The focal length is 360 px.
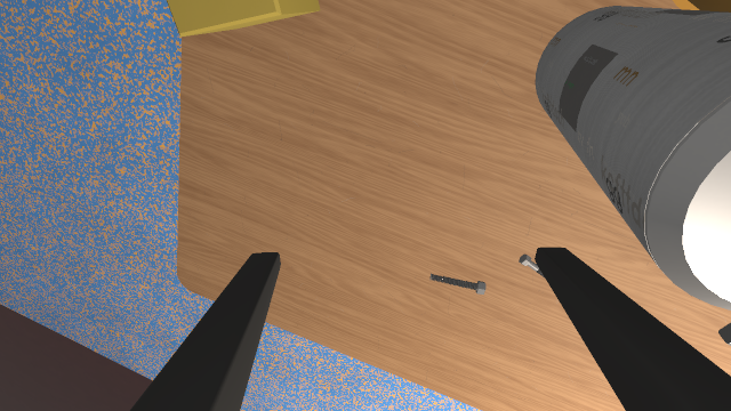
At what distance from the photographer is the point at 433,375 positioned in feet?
0.992

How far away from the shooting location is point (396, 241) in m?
0.245

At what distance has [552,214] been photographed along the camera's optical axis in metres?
0.211

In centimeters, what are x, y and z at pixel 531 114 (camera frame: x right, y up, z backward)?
(8.5, 4.7, -18.7)

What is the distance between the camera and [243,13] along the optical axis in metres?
0.147

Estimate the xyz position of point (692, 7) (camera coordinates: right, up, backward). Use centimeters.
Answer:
(11.9, 7.2, -13.2)

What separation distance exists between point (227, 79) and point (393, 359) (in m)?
0.244

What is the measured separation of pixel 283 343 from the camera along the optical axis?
1.072 feet

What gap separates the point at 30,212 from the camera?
1.042 ft

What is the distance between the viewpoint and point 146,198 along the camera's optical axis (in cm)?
27.8

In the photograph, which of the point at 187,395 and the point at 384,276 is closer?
the point at 187,395

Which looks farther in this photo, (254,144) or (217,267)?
(217,267)

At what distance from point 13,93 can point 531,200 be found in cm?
35.5

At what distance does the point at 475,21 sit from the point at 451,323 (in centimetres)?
20.0

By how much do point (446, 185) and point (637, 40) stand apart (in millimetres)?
126

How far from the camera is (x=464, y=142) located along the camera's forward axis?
202 millimetres
